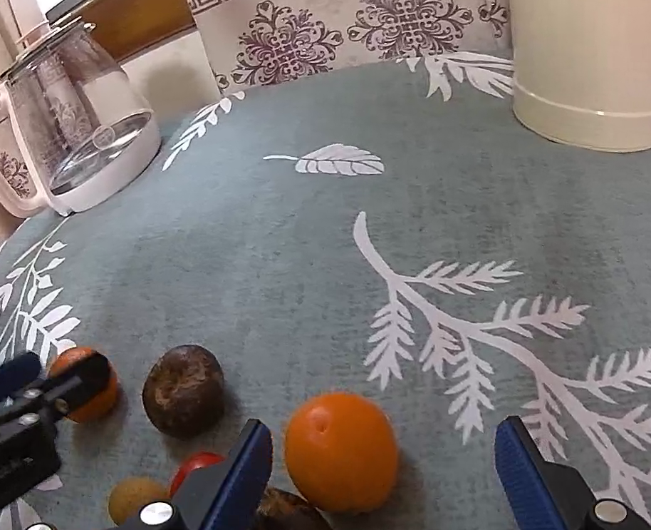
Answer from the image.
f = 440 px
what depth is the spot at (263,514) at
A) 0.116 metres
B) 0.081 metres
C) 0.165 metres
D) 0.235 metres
A
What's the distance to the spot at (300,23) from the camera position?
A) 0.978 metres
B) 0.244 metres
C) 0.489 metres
C
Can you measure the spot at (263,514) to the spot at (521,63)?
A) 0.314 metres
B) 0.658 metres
A
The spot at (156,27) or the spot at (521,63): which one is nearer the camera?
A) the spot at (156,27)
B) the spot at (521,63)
B
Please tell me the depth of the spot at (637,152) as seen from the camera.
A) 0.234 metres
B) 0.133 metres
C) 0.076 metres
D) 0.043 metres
A
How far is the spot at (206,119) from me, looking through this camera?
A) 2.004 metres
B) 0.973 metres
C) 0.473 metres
C
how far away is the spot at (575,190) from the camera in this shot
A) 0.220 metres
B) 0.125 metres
A
